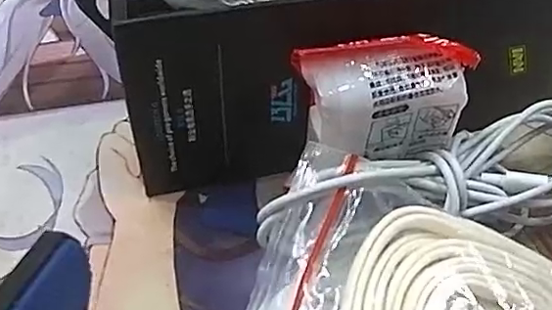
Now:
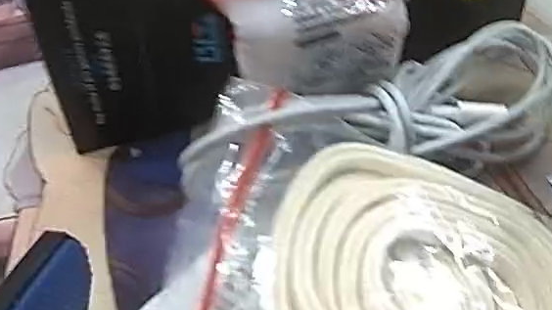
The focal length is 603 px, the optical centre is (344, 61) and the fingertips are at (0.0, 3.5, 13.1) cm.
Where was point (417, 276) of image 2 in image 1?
out of view
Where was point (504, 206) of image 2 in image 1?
[542, 265]
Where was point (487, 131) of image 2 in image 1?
[529, 198]
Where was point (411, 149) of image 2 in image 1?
[463, 211]
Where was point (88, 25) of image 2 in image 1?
[175, 83]
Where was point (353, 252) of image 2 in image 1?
[415, 302]
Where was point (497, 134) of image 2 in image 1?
[537, 200]
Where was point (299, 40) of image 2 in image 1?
[373, 112]
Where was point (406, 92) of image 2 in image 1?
[461, 160]
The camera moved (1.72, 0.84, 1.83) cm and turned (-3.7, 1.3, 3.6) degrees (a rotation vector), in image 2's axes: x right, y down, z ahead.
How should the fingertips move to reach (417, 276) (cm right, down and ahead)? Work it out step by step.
In image 1: out of view, so can't triangulate
Estimated depth ~ 13.5 cm
Right of the camera ~ 1.7 cm
Down from the camera ~ 5.1 cm
Offset = (right, down, depth) - fingertips = (1.7, 5.1, 13.5) - (0.0, 3.5, 13.1) = (1.7, 1.6, 0.4) cm
Between the fingers? maybe
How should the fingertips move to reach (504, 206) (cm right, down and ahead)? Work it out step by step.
In image 1: (542, 265)
Lens distortion: too large to triangulate
Estimated depth ~ 15.5 cm
Right of the camera ~ 4.3 cm
Down from the camera ~ 3.9 cm
Offset = (right, down, depth) - fingertips = (4.3, 3.9, 15.5) - (0.0, 3.5, 13.1) = (4.3, 0.4, 2.4) cm
Between the fingers? no
